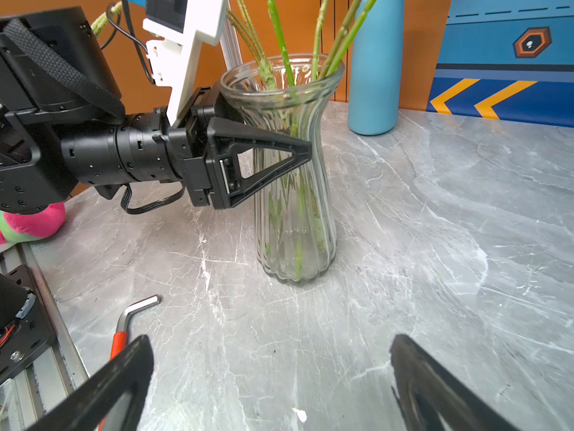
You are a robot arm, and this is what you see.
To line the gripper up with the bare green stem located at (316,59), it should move 4.3 cm right and 10.2 cm up.
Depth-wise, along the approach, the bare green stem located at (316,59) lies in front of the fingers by 18.6 cm.
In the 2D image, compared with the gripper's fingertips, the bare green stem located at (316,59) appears higher.
